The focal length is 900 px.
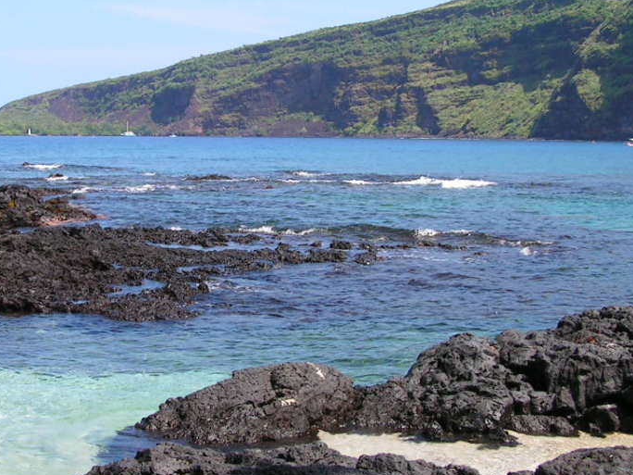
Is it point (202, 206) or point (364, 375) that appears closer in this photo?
point (364, 375)

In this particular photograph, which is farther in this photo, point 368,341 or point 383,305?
point 383,305

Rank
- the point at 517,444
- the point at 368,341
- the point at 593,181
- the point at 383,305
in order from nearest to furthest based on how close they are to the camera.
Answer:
the point at 517,444
the point at 368,341
the point at 383,305
the point at 593,181

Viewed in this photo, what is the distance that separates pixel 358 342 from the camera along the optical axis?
1365 cm

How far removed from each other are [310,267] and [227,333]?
23.0 feet

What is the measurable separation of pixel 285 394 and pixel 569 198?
34501mm

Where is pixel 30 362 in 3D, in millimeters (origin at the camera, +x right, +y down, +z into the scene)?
(-3782, 1652, 11752)

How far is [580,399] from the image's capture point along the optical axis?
9.84 metres

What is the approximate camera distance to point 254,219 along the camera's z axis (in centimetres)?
3082

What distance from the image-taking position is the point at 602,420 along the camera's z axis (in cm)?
969

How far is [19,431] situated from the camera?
29.7 feet

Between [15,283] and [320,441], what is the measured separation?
30.5ft

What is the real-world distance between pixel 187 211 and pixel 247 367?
2193 cm

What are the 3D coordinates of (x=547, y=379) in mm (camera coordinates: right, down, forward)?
(2471, 1518, 9976)

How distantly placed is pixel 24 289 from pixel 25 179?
122 ft

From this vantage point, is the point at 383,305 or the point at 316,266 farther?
the point at 316,266

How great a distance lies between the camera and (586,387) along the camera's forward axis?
389 inches

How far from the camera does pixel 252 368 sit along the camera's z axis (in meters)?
10.1

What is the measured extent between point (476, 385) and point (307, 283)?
9.08m

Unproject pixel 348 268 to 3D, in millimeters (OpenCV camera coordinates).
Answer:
(718, 695, 20826)

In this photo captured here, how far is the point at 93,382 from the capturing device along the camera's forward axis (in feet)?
36.1

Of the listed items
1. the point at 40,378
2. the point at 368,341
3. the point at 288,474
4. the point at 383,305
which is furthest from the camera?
the point at 383,305

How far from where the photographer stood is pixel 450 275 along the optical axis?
19.9m
